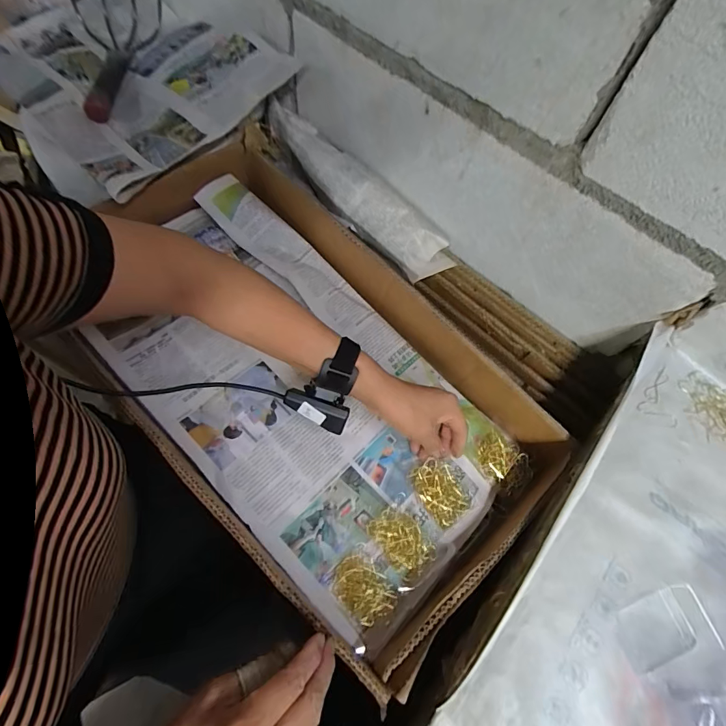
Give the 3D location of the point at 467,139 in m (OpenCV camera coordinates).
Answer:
(0.123, -0.262, 0.481)

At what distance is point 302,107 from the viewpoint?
0.61m

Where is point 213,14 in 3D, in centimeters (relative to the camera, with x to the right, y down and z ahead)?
(-23.3, -54.0, 63.5)

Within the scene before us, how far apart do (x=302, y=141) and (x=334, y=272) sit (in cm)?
19.8

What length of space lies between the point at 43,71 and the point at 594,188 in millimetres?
720

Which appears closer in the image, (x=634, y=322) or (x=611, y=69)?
(x=611, y=69)

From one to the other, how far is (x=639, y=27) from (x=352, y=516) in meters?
0.50

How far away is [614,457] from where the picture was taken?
0.42 m

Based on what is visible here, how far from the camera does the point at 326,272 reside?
1.813 feet

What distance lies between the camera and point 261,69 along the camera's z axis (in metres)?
0.53

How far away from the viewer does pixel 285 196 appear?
543mm

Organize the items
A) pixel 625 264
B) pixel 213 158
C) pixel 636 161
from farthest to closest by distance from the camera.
1. pixel 213 158
2. pixel 625 264
3. pixel 636 161

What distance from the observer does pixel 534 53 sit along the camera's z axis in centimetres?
37.9

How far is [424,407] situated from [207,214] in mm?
388

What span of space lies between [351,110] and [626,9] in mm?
327

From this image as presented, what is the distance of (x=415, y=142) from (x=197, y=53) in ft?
1.09

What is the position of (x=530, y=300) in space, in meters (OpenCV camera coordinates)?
(0.238, -0.089, 0.581)

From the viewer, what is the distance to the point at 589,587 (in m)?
0.36

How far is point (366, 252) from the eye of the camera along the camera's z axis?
510mm

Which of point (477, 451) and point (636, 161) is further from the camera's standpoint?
point (477, 451)

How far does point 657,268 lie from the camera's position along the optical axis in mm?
436

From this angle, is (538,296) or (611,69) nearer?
(611,69)

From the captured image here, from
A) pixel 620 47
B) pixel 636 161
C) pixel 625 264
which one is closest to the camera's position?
pixel 620 47
